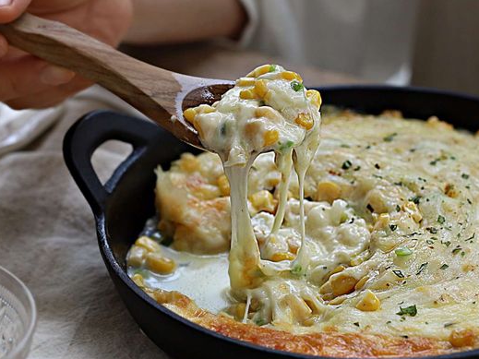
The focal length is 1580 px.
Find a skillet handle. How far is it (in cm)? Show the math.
Pixel: (92, 141)
Opposite edges: (77, 184), (123, 114)
Span in pixels = sqrt((123 - 77)**2 + (184 - 114)**2) = 84 px
Physical span ~ 3.8 cm
Distance = focal length * physical span / span in pixels = 1580 * 3.8 / 84 = 71.5 cm
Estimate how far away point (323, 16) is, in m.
1.031
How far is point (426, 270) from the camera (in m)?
0.657
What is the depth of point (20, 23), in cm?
71.9
